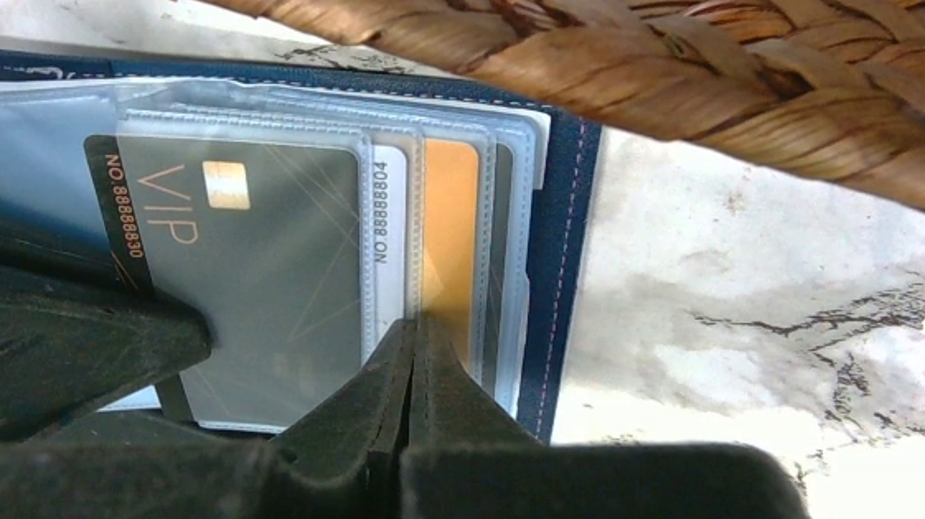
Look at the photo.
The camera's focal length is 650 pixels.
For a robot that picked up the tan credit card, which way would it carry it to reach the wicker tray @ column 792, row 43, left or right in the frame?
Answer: Right.
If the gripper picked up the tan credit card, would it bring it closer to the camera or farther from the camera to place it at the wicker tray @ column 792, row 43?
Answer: Closer.
